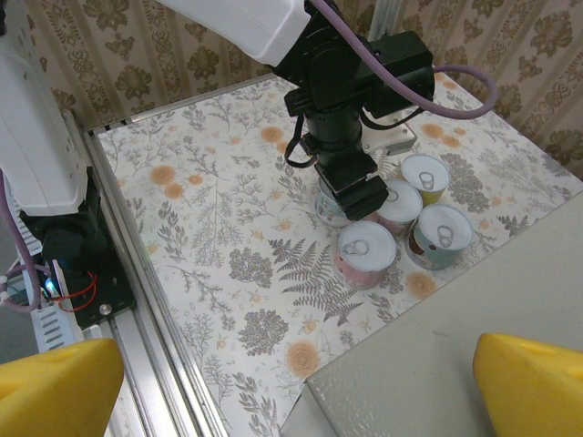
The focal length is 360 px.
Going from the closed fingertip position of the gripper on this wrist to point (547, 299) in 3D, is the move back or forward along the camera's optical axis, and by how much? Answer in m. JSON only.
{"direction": "forward", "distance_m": 0.024}

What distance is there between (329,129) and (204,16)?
0.535 ft

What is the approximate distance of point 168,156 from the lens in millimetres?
602

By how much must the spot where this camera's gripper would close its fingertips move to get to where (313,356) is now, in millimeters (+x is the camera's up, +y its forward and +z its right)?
(-135, 344, 23)

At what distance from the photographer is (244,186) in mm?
577

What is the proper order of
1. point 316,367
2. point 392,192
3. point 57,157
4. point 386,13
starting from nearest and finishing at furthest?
point 57,157 < point 316,367 < point 392,192 < point 386,13

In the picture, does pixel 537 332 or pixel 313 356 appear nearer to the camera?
pixel 537 332

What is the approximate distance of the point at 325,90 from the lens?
1.004ft

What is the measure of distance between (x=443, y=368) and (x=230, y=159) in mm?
543

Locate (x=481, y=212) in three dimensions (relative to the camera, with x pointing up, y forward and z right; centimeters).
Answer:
(0.9, 57.5, 30.4)

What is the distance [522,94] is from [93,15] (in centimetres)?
76.8

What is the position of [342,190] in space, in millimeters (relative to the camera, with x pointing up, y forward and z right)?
(33, 423, 58)

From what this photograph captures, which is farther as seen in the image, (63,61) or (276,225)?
(63,61)

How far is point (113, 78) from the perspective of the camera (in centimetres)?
64.8

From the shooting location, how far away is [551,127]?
0.651 m

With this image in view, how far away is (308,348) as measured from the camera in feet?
1.452

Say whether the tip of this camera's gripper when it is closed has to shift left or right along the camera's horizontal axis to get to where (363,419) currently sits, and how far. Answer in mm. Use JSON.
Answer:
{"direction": "right", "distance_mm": 17}

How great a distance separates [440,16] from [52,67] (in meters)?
0.757

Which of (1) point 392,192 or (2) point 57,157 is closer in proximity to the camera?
(2) point 57,157

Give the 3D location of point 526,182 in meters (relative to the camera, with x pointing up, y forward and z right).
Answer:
(0.062, 0.615, 0.405)

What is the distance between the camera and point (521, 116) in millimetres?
691

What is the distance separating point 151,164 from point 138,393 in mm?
351

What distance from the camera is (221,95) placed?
27.46 inches

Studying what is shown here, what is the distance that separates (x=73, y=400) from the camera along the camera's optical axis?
0.075 metres

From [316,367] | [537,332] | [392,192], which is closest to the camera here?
[537,332]

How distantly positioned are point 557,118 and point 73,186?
2.519ft

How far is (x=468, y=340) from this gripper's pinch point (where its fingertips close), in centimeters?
5.4
